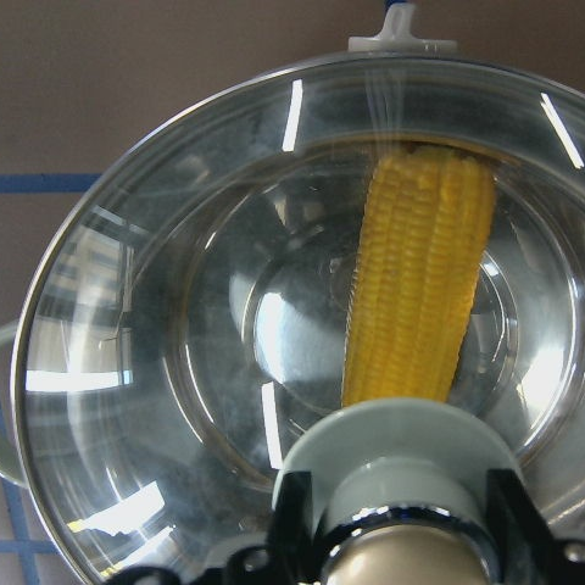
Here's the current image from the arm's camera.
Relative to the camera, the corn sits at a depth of 214 millimeters.
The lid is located 123 millimeters from the end effector's fingertips.
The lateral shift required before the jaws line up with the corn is 12 millimeters right.
